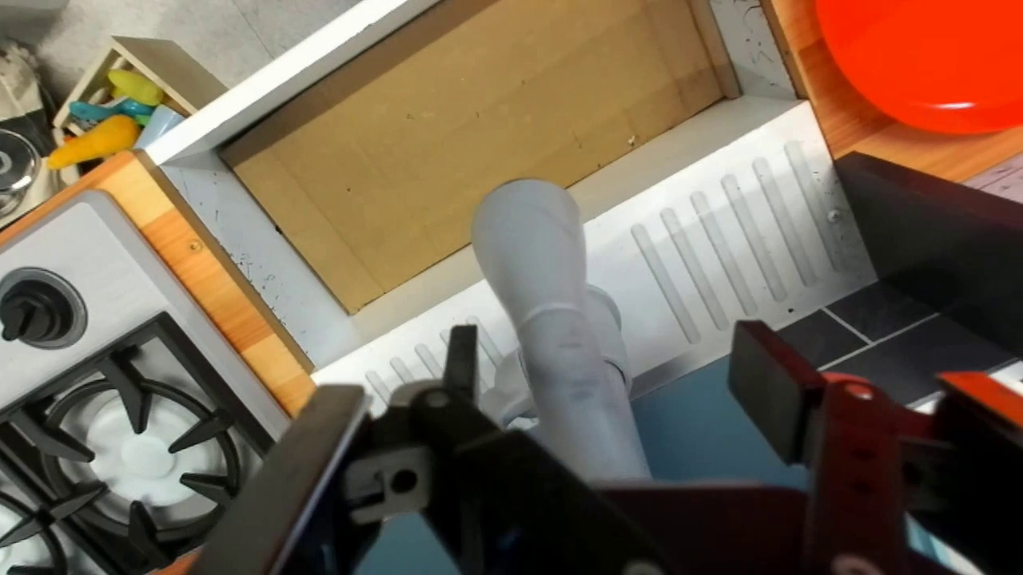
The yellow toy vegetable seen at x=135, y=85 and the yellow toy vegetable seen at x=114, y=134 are 7.1 cm apart.
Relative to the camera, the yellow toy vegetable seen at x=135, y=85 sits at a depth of 75.3 cm.
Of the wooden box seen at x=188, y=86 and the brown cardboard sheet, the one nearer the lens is the brown cardboard sheet.
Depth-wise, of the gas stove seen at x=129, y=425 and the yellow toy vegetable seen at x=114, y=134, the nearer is the gas stove.
